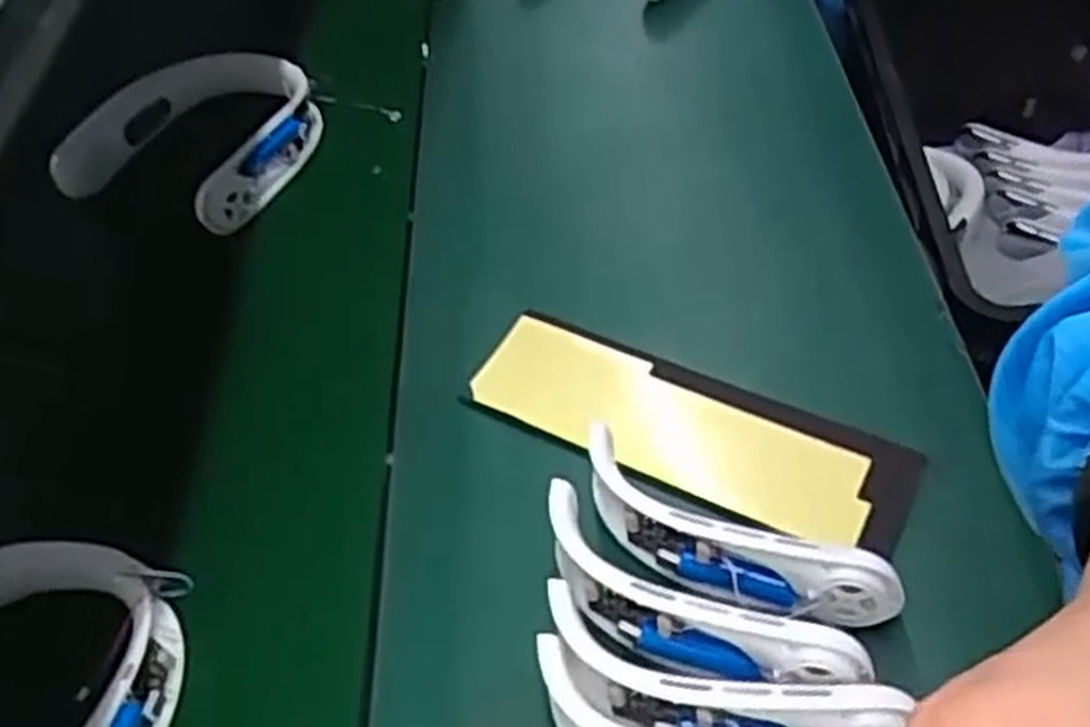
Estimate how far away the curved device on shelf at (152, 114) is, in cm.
89.4
